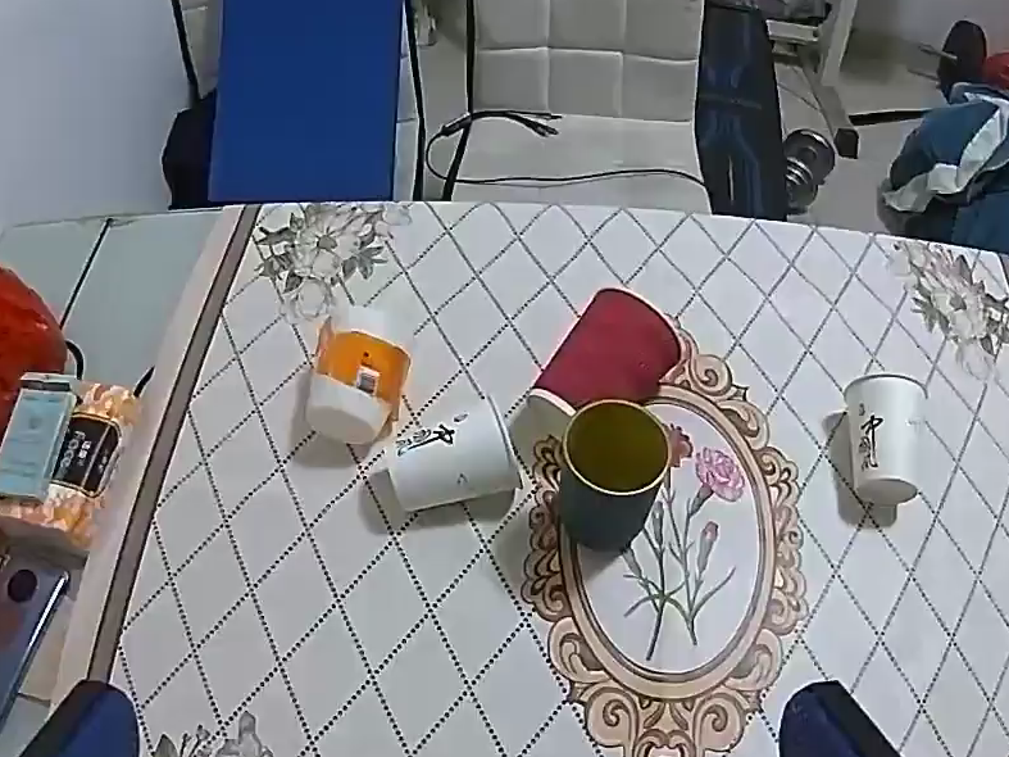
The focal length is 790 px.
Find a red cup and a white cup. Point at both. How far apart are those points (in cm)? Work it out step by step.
Red cup: pixel (623, 345), depth ≈ 58.3 cm
White cup: pixel (886, 403), depth ≈ 55.6 cm
Offset in the image plane ≈ 21.7 cm
Depth offset = 58.3 - 55.6 = 2.7 cm
Distance = √(offset in the image plane² + depth offset²) = √(21.7² + 2.7²) = 21.9 cm
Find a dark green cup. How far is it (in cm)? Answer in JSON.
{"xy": [616, 444], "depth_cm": 52.6}
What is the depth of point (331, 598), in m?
0.570
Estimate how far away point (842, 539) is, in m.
0.568
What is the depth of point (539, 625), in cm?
55.2
